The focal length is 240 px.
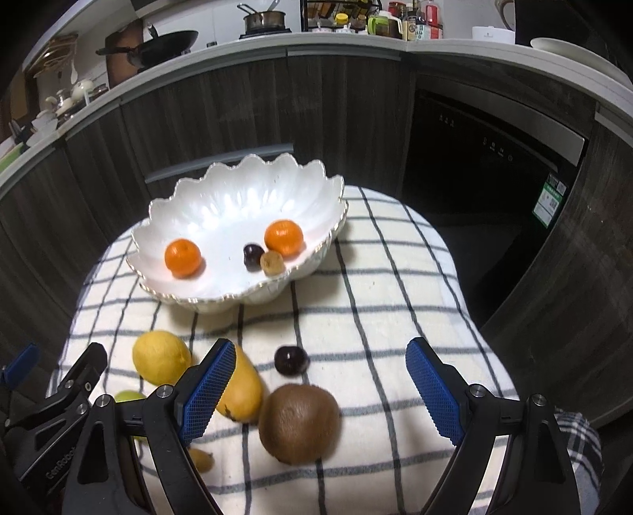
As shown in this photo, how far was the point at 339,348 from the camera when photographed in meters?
0.22

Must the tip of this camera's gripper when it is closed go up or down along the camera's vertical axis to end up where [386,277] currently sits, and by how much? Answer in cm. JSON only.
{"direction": "up", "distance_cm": 3.1}

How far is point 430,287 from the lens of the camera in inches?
10.39

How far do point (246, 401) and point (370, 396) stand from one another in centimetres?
10.3

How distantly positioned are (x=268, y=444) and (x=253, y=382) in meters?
0.05

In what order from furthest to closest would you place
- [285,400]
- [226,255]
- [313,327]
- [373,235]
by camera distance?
[373,235] → [226,255] → [313,327] → [285,400]

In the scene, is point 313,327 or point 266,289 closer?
point 266,289

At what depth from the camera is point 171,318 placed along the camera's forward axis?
245 millimetres

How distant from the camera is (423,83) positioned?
1.693 feet

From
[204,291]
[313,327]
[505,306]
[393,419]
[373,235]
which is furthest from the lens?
[505,306]

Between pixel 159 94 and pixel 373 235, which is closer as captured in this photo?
pixel 373 235

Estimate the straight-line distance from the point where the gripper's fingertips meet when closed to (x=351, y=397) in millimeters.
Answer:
95

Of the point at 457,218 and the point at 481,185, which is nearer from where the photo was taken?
the point at 481,185

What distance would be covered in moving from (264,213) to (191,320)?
0.638 ft

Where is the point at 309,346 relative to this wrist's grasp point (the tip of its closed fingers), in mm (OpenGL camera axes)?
(-11, -33, -94)

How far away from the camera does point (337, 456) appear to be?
0.503ft

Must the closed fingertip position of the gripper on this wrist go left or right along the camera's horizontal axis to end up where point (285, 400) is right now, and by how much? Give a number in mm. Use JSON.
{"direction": "left", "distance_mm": 25}

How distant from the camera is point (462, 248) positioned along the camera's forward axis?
0.56 metres

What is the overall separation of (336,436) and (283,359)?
7.9 centimetres

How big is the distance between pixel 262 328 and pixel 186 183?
0.893ft

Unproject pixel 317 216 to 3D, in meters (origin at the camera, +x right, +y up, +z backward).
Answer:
(-0.004, 0.074, -0.318)

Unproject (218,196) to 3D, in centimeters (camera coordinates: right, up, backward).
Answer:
(-16.5, 12.4, -36.1)

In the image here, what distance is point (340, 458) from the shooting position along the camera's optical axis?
15.2 cm

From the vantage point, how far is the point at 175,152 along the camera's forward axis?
66.5cm

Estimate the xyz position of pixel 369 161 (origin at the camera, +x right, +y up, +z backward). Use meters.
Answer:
(0.178, 0.403, -0.809)

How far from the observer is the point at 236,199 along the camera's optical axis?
0.37 metres

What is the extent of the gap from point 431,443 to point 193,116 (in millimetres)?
929
